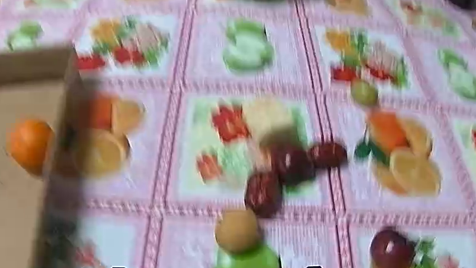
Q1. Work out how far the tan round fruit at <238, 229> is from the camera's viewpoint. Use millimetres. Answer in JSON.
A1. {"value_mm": 210}

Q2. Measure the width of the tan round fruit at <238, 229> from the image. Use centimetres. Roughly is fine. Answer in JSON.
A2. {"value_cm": 3}

